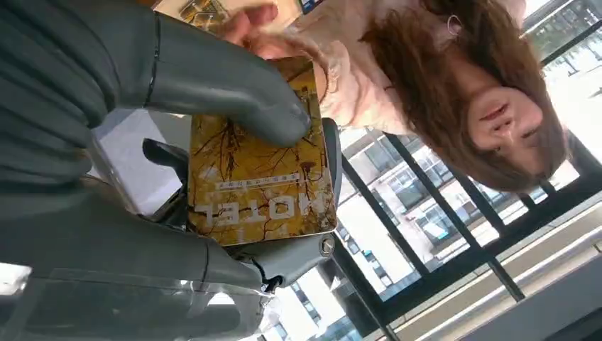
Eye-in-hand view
Estimate how far the spot at [380, 312] lies from the spot at [543, 215] in the physical scene.
[1] 1.00 metres [2] 3.33 metres [3] 0.55 metres [4] 1.82 metres

4

Depth of the spot at [543, 215] from the viewer?
[1] 5.66 metres [2] 2.82 metres

2

Which object has the greater depth, the spot at [551, 317] or the spot at [289, 15]?
[1] the spot at [289, 15] [2] the spot at [551, 317]

2

depth from camera for the spot at [131, 115]
[1] 1.82 metres [2] 5.64 metres [3] 9.94 metres [4] 3.20 metres

1

Tell me how far into the scene the spot at [519, 229] sits, measured from the camera.
[1] 5.00 metres [2] 15.03 metres [3] 2.88 metres [4] 8.67 metres

3

which is nearer, the spot at [180, 122] or the spot at [380, 312]
[1] the spot at [380, 312] [2] the spot at [180, 122]

2

